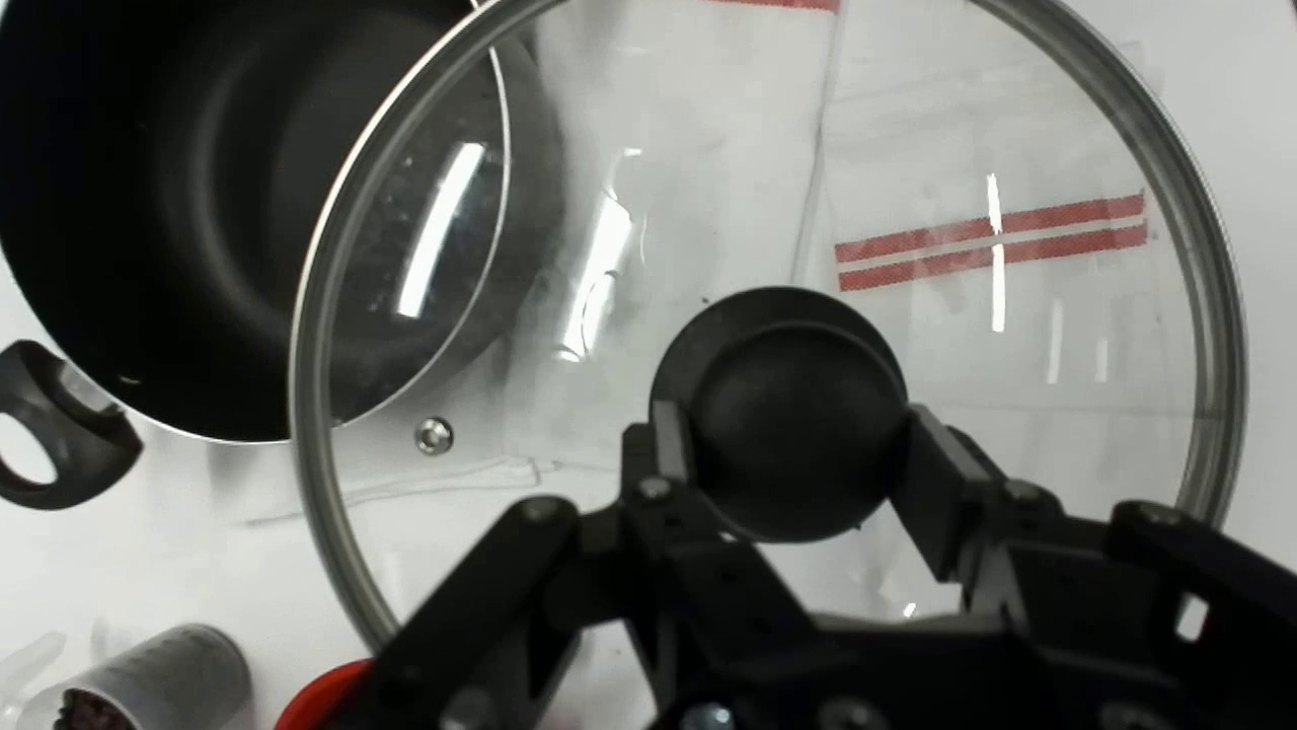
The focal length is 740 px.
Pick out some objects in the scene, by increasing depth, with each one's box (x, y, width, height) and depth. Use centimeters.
1. white towel: [798, 0, 398, 618]; 36.9 cm
2. white towel: [507, 0, 330, 469]; 38.3 cm
3. black cooking pot: [0, 0, 562, 508]; 41.1 cm
4. white towel: [209, 342, 336, 181]; 43.0 cm

